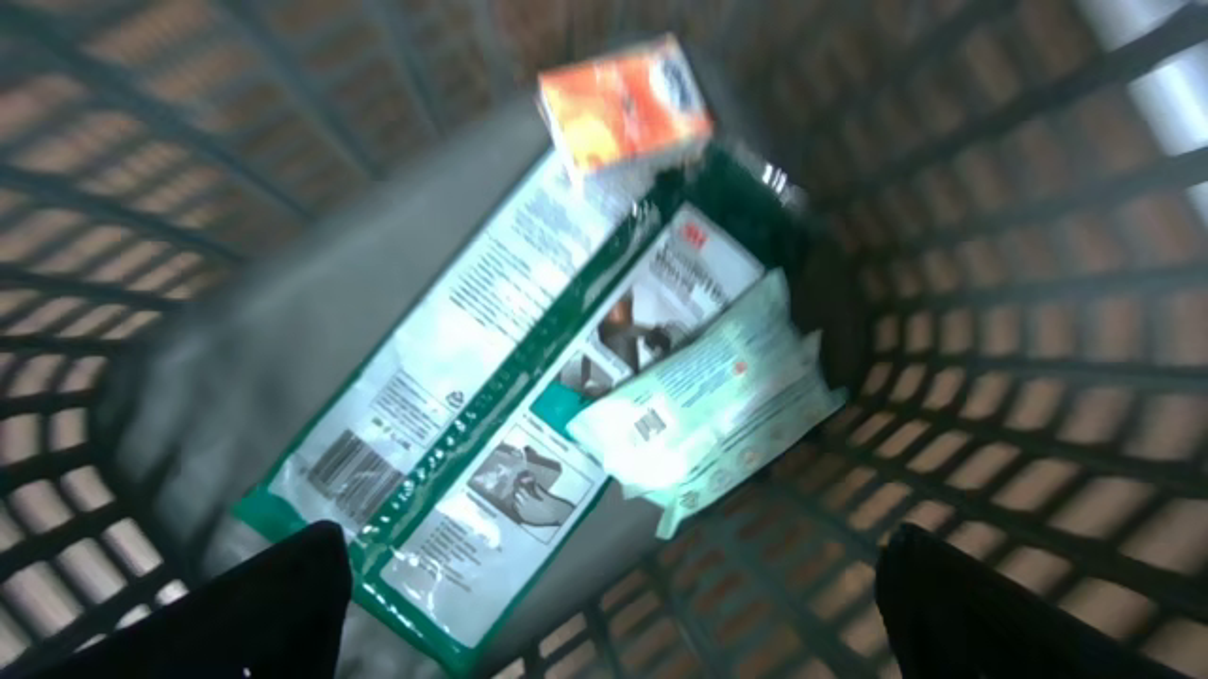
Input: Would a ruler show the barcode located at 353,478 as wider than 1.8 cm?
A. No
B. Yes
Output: B
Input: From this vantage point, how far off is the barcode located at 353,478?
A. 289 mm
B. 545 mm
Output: A
